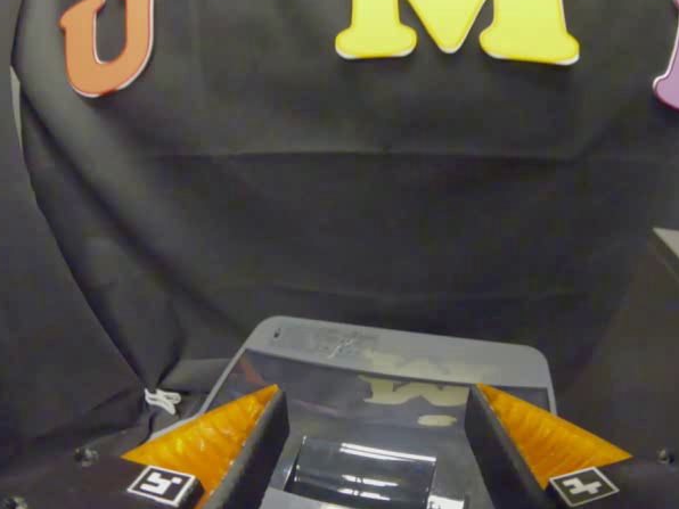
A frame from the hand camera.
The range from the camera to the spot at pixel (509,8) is 350 mm.
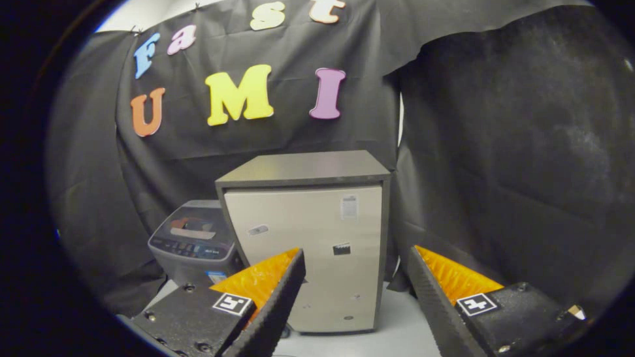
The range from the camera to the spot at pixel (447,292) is 75 mm.
